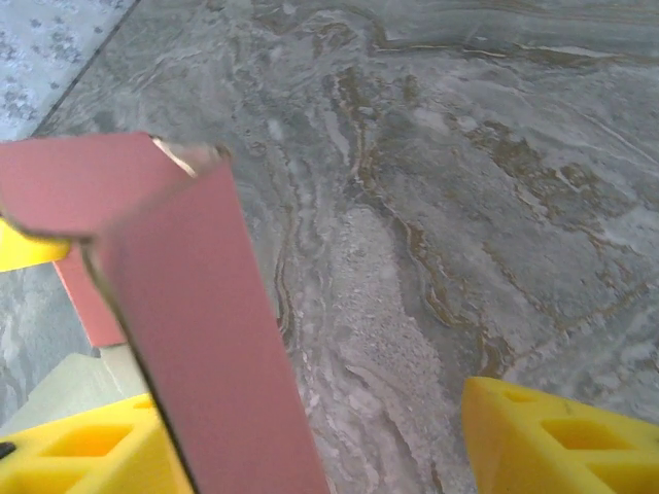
- Can you tell how far the pink panel @ (196, 310) is from the camera? [centimetres]
- It's 4.3cm away.
- Depth check: which is nearer the camera, pixel (341, 363) or pixel (509, 345)?
- Pixel (509, 345), I think.
- What is the true 3D distance from pixel (429, 322) to the pink panel @ (196, 310)? [centimetres]
- Roughly 24.8cm in a straight line.
- what depth is pixel (429, 322) at
[centimetres]
- The camera is 27.3cm from pixel (429, 322).
- If I'm looking through this camera, how far away is pixel (484, 286)? [centimetres]
- Pixel (484, 286) sits about 26.7cm away.
- Distance of pixel (320, 101) from the lens? [centimetres]
- 39.5cm from the camera.
